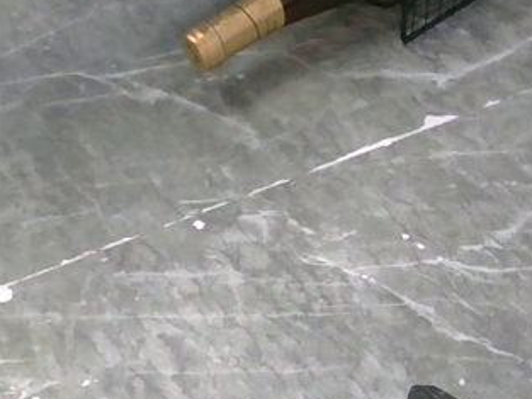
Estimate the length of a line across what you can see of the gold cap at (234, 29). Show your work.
True size ≈ 6.7 cm
Edge pixels: (189, 57), (279, 2)
Size in pixels = sqrt((279 - 189)^2 + (57 - 2)^2) = 105 px
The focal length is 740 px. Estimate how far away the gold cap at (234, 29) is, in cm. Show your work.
Depth = focal length * true size / size in pixels = 740 * 6.7 / 105 = 47.2 cm
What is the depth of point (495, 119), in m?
0.46
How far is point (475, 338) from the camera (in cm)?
38.5
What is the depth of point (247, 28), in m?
0.46
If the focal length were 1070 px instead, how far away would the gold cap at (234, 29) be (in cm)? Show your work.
Depth = focal length * true size / size in pixels = 1070 * 6.7 / 105 = 68.3 cm
